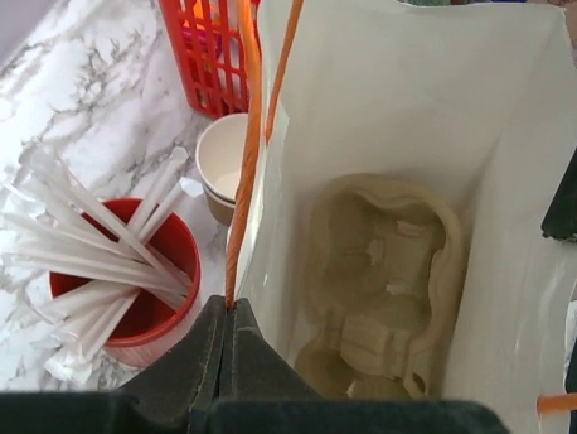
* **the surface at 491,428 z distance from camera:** 3.3 cm
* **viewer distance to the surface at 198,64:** 47.1 cm
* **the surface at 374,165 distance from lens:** 29.9 cm
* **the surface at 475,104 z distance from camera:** 25.0 cm
